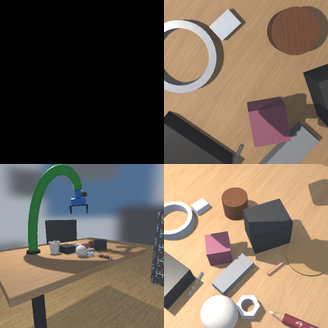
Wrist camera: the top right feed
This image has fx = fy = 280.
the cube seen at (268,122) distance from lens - 14.0 in
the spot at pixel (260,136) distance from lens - 14.1 in
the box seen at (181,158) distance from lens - 14.3 in
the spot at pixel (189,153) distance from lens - 14.3 in
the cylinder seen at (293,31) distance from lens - 13.2 in
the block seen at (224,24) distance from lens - 14.2 in
